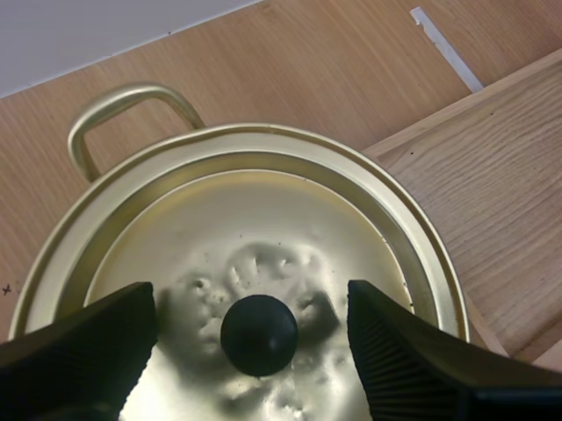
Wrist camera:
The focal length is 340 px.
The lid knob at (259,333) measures 25 mm across.
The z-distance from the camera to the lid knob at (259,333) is 104 mm.
